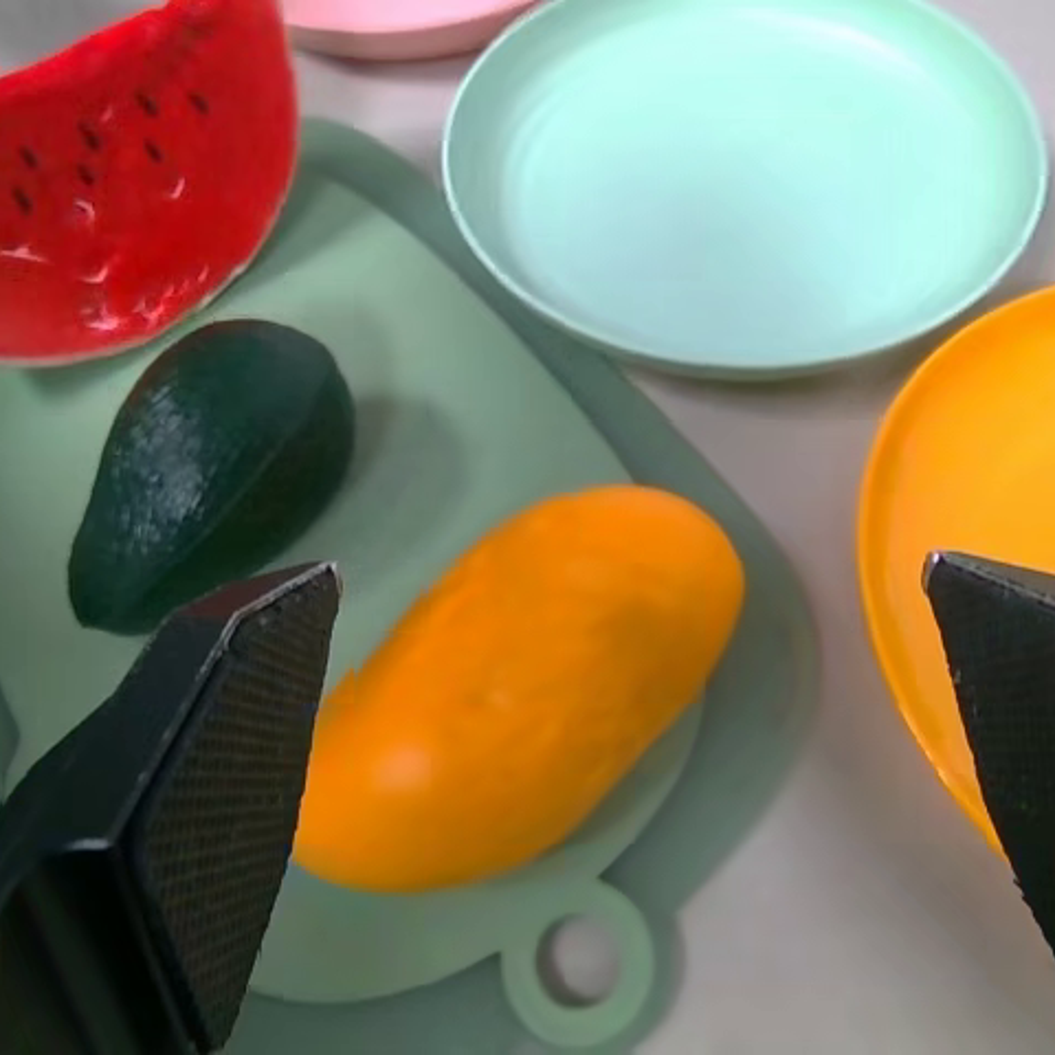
The yellow mango @ x=528, y=680 has a width of 2.1 inches.
In this image, the depth of the slice @ x=53, y=209 is roughly 9.4 inches.
In this image, the depth of the yellow mango @ x=528, y=680 is roughly 6.5 inches.
The real-world length of the yellow mango @ x=528, y=680 comes to approximately 4.2 inches.
